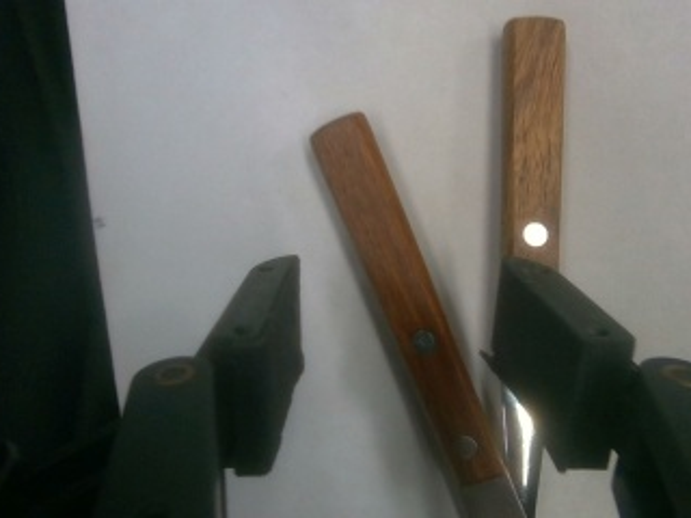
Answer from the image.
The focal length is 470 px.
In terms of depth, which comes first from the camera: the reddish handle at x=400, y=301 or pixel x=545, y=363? Pixel x=545, y=363.
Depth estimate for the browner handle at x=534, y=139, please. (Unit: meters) Approx. 0.122 meters.
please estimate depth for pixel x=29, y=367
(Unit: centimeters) Approx. 13.1 centimeters.
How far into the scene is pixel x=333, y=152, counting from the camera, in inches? Approx. 4.8 inches.
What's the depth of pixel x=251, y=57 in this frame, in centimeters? Approx. 13.6 centimeters.
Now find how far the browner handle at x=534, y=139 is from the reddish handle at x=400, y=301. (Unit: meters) Approx. 0.055 meters.
